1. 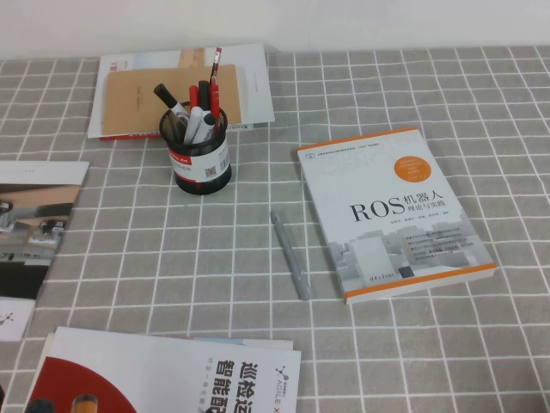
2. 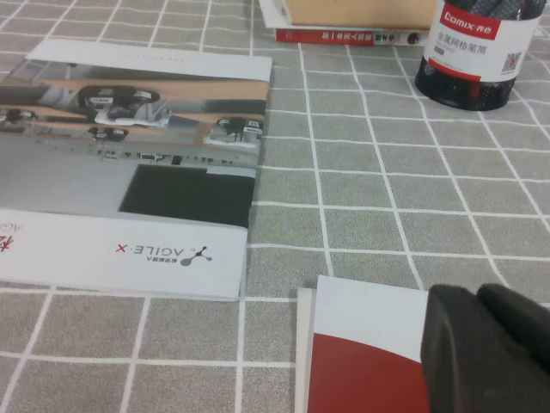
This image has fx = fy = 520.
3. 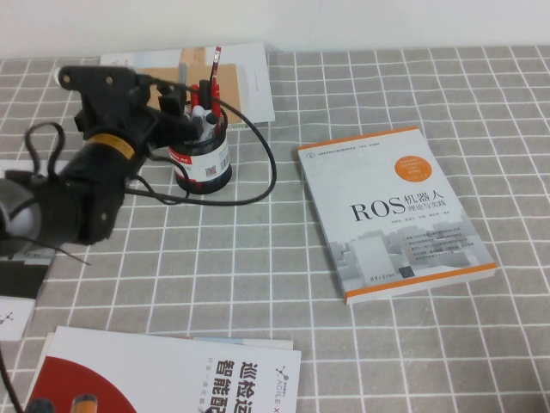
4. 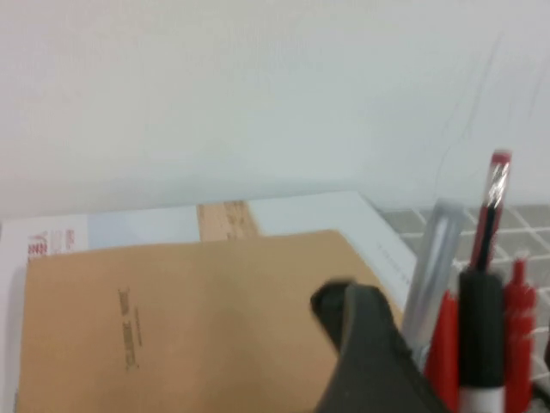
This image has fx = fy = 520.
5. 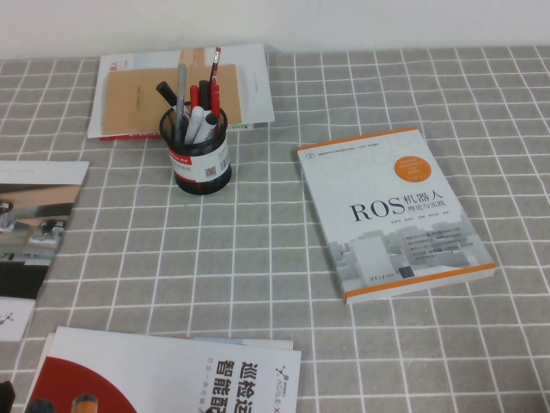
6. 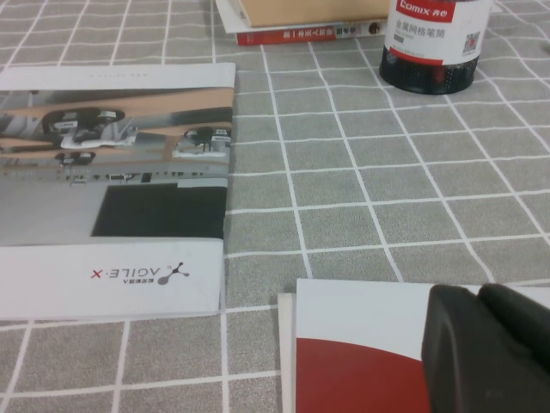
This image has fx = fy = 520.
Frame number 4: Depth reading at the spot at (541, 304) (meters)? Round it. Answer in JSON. {"value_m": 0.40}
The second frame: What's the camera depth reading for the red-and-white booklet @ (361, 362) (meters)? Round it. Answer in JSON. {"value_m": 0.24}
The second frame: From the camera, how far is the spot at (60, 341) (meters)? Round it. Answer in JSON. {"value_m": 0.25}
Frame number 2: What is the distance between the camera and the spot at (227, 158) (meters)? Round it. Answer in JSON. {"value_m": 0.36}
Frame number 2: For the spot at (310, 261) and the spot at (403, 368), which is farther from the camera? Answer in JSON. {"value": "spot at (310, 261)"}
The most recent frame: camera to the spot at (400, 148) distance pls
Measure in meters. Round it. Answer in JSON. {"value_m": 0.38}
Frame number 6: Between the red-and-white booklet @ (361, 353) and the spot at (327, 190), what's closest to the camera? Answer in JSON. {"value": "red-and-white booklet @ (361, 353)"}
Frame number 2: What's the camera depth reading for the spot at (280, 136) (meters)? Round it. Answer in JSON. {"value_m": 0.39}
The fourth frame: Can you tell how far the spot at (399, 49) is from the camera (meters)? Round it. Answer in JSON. {"value_m": 0.40}
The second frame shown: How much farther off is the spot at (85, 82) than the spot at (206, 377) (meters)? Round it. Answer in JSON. {"value_m": 0.19}
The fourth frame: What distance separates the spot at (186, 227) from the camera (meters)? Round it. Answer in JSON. {"value_m": 0.42}
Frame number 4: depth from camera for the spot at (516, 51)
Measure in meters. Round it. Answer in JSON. {"value_m": 0.42}
